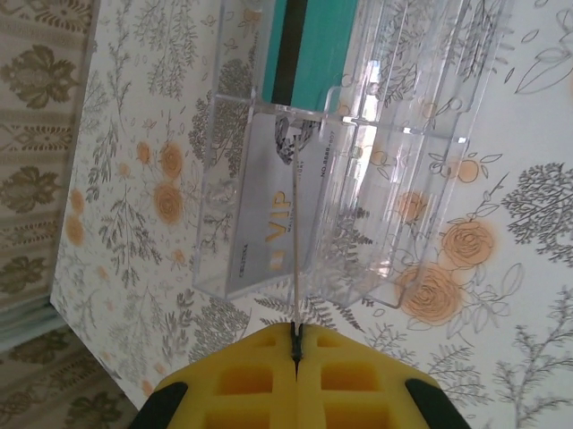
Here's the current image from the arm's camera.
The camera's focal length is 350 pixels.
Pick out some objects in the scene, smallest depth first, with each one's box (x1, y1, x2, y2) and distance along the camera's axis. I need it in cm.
- silver VIP card: [227, 114, 336, 294], 17.6 cm
- clear plastic box: [194, 0, 510, 307], 23.5 cm

